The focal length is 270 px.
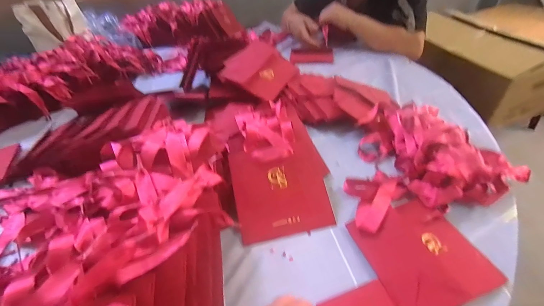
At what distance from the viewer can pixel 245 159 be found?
1.357 ft

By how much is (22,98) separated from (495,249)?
3.183ft

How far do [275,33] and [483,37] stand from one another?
939 millimetres

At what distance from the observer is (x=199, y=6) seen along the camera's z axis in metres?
1.05

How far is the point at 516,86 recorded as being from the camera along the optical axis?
1.18 metres

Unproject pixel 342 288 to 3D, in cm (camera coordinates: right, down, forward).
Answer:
(8.8, 16.7, 33.0)

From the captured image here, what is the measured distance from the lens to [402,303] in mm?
303

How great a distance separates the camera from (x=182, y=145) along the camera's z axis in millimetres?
372

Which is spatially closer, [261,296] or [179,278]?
[179,278]

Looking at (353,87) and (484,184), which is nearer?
(484,184)

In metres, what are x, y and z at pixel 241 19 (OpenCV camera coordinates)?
(-0.166, -0.729, 1.458)

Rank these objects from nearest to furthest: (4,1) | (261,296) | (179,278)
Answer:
(179,278)
(261,296)
(4,1)

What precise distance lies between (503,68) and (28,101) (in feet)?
5.63

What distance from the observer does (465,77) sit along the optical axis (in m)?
1.07

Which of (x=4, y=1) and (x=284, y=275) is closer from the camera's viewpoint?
(x=284, y=275)

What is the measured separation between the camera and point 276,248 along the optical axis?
14.56 inches

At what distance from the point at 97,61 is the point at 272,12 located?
3.210 ft

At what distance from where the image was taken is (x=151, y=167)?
0.36m

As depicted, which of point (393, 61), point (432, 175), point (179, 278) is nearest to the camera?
point (179, 278)

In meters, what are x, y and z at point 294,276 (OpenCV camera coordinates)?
(0.029, 0.160, 0.345)

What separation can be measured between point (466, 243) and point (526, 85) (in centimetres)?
122.4

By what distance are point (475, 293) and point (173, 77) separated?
2.851 feet

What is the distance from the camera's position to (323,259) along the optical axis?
0.36m
